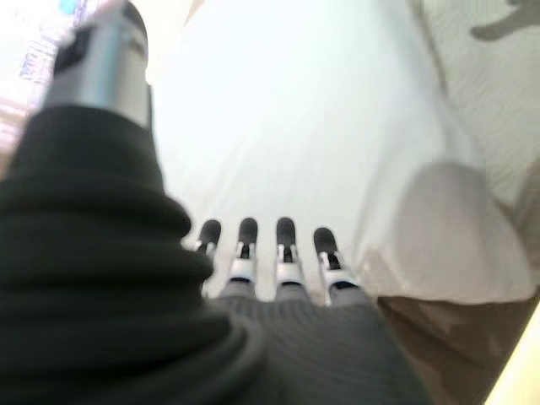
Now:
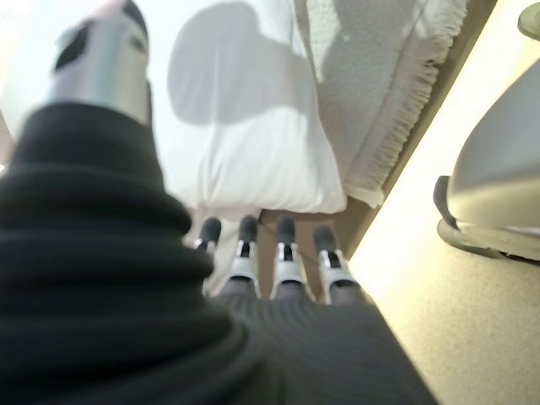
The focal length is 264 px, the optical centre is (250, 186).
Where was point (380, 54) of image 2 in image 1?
out of view
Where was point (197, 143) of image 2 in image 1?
[348, 221]
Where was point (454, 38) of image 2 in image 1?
out of view
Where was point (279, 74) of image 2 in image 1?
[441, 145]
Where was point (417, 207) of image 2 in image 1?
out of view
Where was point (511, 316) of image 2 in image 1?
out of view
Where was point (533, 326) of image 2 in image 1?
out of view
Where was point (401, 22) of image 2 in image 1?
out of view
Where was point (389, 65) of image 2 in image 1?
out of view
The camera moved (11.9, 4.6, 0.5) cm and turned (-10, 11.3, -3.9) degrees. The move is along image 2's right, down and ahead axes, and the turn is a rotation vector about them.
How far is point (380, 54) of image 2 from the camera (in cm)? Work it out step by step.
Match in image 1: out of view, so can't triangulate
Estimated depth ~ 37.7 cm
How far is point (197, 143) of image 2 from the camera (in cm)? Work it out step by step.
Match in image 1: (348, 221)
Lens distortion: small
Without the rotation = (348, 221) rotated by (10, -11.3, 3.9) degrees = (291, 178)
Parallax in x = 291 - 197 = 94 px
Pixels from centre = 291 - 250 = 41 px
Depth = (focal length * move right - pixels from centre * move ahead) / parallax = (264 * 11.9 - 41 * 0.5) / 94 = (3141.6 - 20.5) / 94 = 3121.1 / 94 = 33.2 cm
